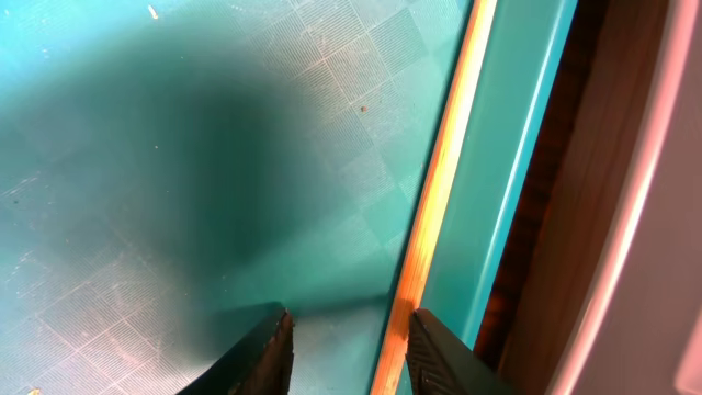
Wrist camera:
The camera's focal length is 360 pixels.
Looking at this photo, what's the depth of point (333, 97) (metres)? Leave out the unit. 0.086
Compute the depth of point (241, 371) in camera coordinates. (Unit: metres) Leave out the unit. 0.061
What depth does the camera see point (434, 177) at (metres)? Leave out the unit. 0.093
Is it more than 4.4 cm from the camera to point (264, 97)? yes
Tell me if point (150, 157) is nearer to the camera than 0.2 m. yes
